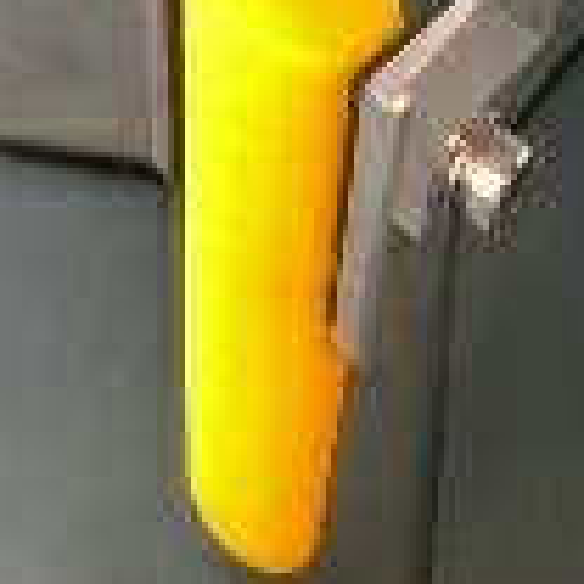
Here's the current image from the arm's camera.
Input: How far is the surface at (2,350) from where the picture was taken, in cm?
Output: Depth: 25.4 cm.
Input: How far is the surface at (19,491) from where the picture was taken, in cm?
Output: Depth: 22.9 cm.
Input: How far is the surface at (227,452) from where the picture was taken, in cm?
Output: Depth: 16.7 cm.
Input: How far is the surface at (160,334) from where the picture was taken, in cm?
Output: Depth: 25.9 cm.
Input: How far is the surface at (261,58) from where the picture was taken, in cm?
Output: Depth: 11.9 cm.
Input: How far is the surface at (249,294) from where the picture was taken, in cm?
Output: Depth: 14.2 cm.
